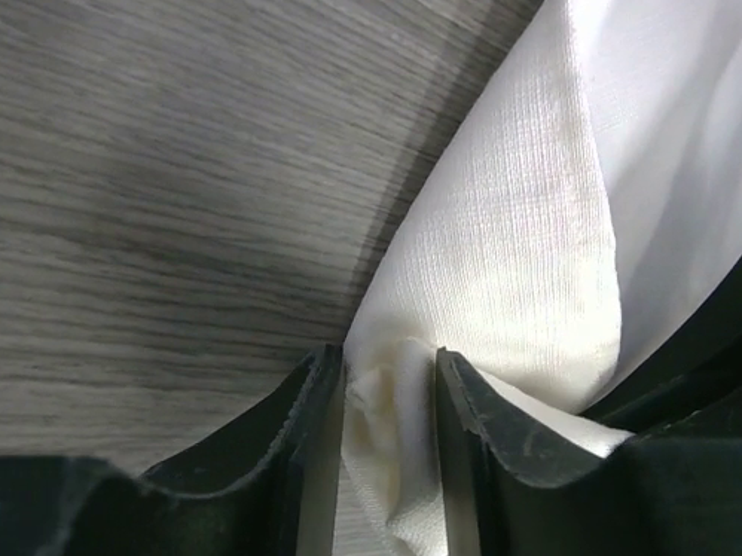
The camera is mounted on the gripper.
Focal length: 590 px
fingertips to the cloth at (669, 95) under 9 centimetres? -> nope
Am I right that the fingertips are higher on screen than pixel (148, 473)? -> yep
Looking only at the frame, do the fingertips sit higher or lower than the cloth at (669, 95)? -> lower
